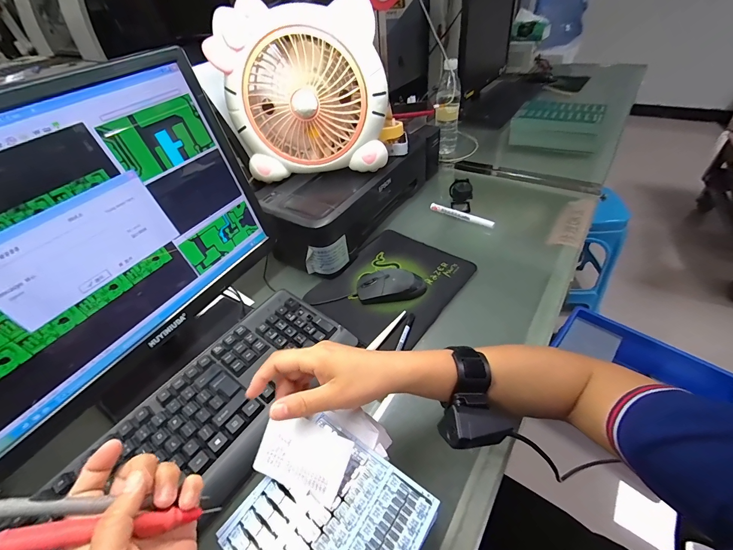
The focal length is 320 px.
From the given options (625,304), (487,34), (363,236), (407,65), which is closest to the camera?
(363,236)

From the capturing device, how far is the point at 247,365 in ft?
1.387

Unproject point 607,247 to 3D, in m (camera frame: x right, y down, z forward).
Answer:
(0.822, -0.093, 1.083)

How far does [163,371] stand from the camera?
527mm

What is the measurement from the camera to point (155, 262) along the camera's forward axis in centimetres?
40.7

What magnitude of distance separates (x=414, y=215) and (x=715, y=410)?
2.144 feet

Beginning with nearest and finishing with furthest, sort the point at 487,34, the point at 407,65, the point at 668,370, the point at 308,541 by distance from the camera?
the point at 308,541, the point at 668,370, the point at 487,34, the point at 407,65

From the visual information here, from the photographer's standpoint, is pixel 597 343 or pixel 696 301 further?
pixel 696 301

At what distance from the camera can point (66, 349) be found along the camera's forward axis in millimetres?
531

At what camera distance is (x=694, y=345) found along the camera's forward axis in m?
1.405

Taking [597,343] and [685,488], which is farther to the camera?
[597,343]

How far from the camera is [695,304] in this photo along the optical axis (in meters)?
1.305

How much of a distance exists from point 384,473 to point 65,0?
2.713 meters

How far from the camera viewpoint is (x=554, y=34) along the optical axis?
4.837 ft

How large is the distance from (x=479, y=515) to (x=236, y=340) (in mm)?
358

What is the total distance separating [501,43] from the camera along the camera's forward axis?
1.183m

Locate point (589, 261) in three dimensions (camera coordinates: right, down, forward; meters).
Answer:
(0.932, -0.055, 1.326)

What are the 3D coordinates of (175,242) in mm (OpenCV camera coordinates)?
(-253, -42, 422)

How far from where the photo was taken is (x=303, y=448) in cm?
29.3

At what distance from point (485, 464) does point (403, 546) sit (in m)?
0.142

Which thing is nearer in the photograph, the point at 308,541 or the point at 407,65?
the point at 308,541

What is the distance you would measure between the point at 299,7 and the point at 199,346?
55.4cm

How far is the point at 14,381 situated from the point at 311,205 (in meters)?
0.520
